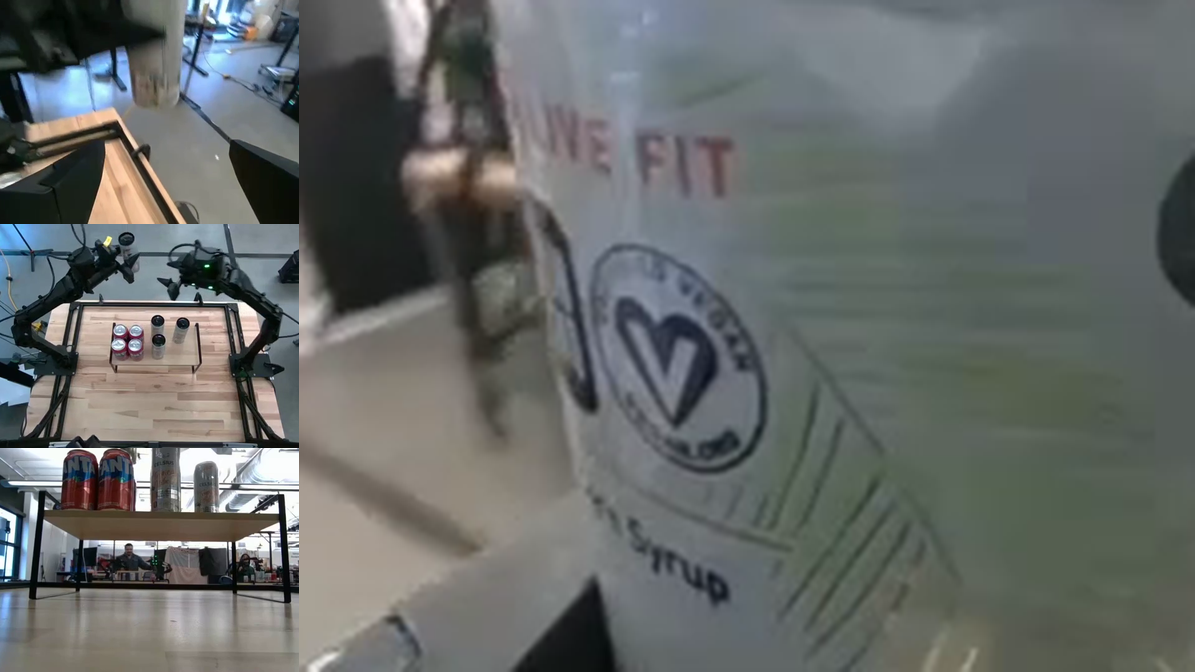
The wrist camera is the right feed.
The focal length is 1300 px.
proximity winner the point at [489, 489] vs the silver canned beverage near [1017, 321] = silver canned beverage near [1017, 321]
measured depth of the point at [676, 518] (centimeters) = 6.9
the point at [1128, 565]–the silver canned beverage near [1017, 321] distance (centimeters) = 1.4
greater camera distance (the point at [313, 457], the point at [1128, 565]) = point at [313, 457]
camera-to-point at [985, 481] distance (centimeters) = 6.1
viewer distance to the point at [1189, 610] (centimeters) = 6.3
